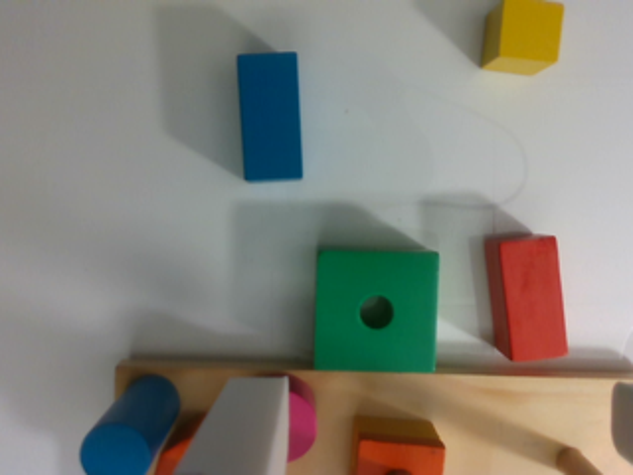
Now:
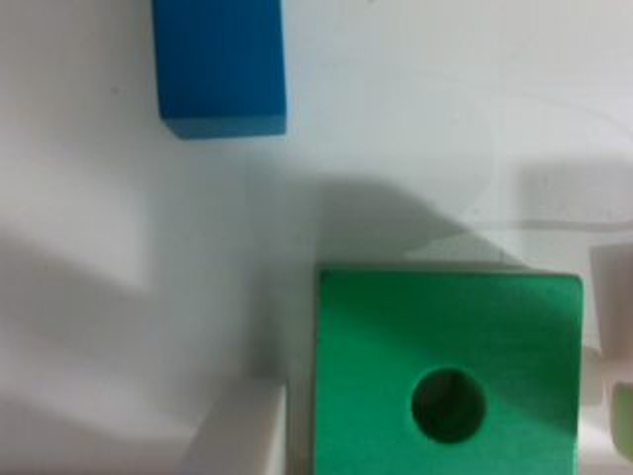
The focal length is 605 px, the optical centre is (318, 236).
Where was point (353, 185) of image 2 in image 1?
[336, 205]
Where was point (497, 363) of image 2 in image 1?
[399, 292]
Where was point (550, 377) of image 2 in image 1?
[423, 298]
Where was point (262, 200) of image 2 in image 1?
[289, 213]
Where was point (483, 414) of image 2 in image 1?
[393, 316]
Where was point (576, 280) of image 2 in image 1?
[436, 254]
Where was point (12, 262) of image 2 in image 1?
[165, 244]
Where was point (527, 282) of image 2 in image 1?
[413, 255]
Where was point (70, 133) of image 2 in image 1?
[193, 179]
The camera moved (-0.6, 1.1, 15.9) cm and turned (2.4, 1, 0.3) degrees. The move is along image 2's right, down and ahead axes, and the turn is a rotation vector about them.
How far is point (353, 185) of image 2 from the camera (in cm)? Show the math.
Same point in image 1: (336, 205)
Lens distortion: small
With the camera's turn undone = (336, 205) rotated by (-2.4, -1, -0.3) degrees = (325, 230)
Parallax in y = 230 - 185 = 45 px
Pixels from centre = 230 - 236 = -6 px
Depth = (focal length * move down - pixels from centre * move ahead) / parallax = (605 * 1.1 - (-6) * 15.9) / 45 = (665.5 - (-95.4)) / 45 = 760.9 / 45 = 16.9 cm
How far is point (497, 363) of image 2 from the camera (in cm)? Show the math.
Same point in image 1: (399, 292)
Lens distortion: small
With the camera's turn undone = (399, 292) rotated by (-2.4, -1, -0.3) degrees = (389, 317)
Parallax in x = 389 - 497 = -108 px
Pixels from centre = 389 - 318 = 71 px
Depth = (focal length * move right - pixels from centre * move ahead) / parallax = (605 * (-0.6) - 71 * 15.9) / (-108) = (-363 - 1128.9) / (-108) = -1491.9 / (-108) = 13.8 cm
